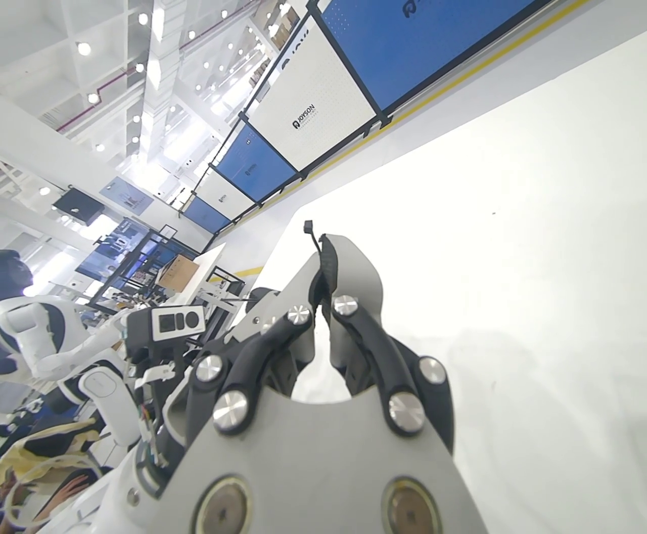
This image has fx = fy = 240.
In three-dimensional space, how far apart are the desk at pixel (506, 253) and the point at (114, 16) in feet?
19.1
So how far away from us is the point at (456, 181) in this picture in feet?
1.1
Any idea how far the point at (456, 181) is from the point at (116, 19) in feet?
18.8
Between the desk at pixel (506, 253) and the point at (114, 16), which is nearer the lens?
desk at pixel (506, 253)
